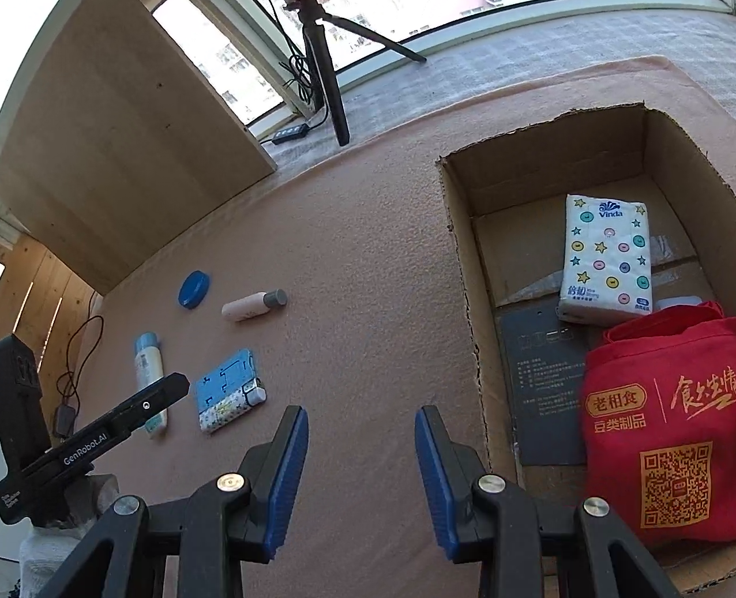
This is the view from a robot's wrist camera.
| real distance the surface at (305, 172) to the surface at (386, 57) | 25 cm |
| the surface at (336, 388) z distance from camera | 26 cm |
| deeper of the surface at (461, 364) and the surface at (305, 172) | The surface at (305, 172) |
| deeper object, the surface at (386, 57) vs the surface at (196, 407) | The surface at (386, 57) |
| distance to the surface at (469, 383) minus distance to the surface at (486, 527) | 15 cm |
